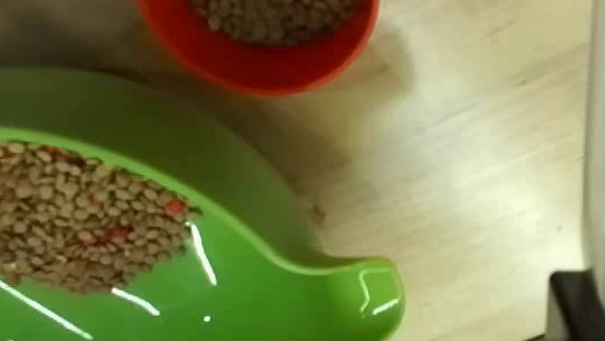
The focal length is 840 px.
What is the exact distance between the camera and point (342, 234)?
355mm

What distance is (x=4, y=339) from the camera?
1.190ft

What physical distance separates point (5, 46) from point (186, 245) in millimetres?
98

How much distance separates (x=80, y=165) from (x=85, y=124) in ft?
0.305

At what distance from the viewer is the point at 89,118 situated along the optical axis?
0.820 feet

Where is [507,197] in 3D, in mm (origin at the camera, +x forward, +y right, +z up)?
(334, 83, -11)

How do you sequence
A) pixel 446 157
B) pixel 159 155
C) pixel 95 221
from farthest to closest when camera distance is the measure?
pixel 95 221, pixel 446 157, pixel 159 155

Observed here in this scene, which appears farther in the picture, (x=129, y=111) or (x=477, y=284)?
(x=477, y=284)

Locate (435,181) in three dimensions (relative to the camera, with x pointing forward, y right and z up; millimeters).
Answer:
(334, 53, -4)

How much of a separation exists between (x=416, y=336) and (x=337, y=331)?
0.101 meters

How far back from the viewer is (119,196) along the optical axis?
1.125 ft

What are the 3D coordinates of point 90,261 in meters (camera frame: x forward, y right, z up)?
(0.363, -0.085, -0.038)

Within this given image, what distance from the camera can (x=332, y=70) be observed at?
0.897ft

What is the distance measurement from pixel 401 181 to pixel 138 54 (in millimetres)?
108

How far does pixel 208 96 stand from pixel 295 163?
4.1 cm

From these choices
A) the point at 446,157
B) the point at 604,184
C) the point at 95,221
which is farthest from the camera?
the point at 95,221

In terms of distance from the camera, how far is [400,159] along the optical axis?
330 mm

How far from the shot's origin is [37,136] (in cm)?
23.6

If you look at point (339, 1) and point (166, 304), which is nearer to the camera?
point (339, 1)

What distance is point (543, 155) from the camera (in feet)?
1.050

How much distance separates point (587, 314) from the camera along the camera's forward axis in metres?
0.141

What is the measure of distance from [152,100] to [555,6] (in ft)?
0.451

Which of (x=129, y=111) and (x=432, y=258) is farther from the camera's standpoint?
(x=432, y=258)
